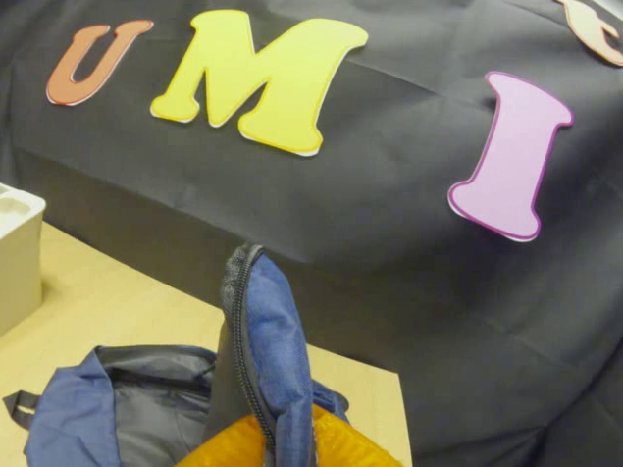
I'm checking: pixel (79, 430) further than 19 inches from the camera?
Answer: No.
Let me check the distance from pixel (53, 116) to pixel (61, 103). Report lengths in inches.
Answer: The direct distance between pixel (53, 116) and pixel (61, 103) works out to 1.7 inches.
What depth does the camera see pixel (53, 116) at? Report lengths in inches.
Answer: Pixel (53, 116) is at a depth of 22.8 inches.
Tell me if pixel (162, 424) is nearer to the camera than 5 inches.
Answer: No.
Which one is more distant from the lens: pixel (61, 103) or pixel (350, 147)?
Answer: Seen from the camera, of pixel (61, 103) and pixel (350, 147) the further one is pixel (61, 103).
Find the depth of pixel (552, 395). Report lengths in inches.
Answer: The distance from the camera to pixel (552, 395) comes out to 16.8 inches.
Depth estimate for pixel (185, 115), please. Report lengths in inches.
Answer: Measured from the camera, pixel (185, 115) is 21.6 inches away.
